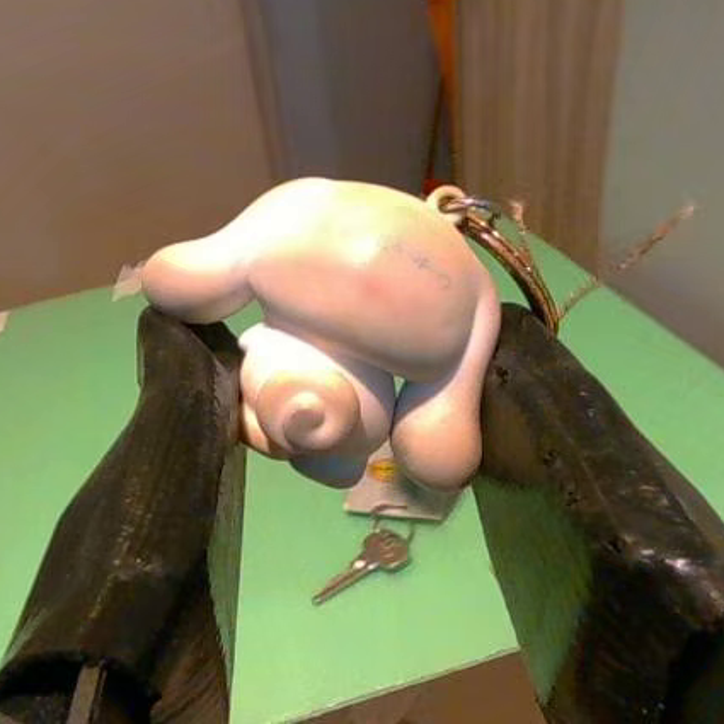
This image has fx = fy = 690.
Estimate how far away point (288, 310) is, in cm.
8.2
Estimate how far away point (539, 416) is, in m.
0.07
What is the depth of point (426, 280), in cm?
7.8
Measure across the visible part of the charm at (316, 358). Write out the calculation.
Actual size ≈ 3.8 cm
Opposite edges: (307, 473), (330, 181)
Apparent size = √((330 − 307)² + (473 − 181)²) = 293 px
